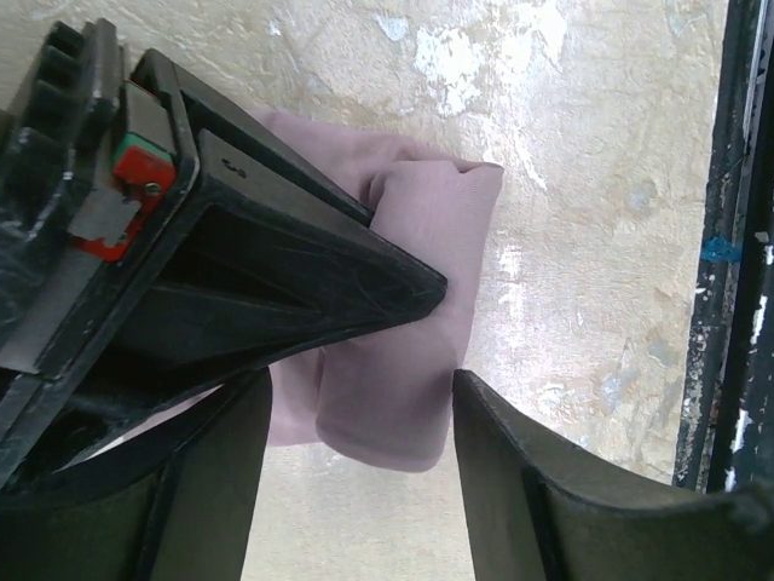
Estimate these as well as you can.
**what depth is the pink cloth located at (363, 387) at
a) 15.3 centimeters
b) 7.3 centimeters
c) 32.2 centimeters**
a)

